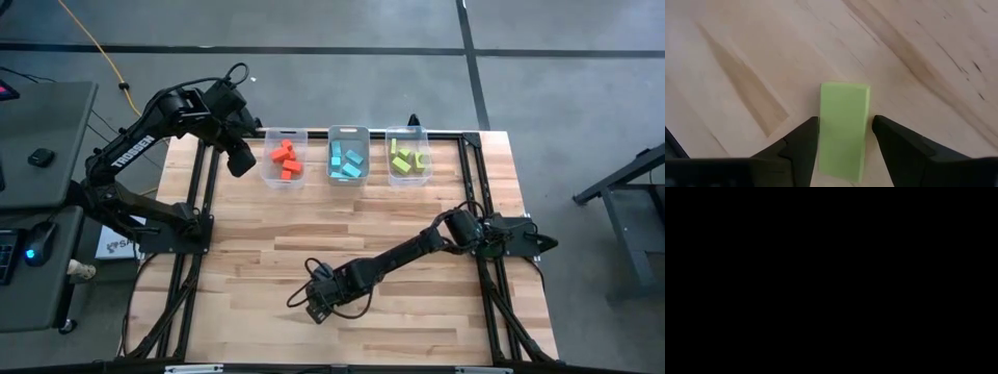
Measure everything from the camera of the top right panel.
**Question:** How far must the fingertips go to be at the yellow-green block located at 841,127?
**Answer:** approx 1.5 cm

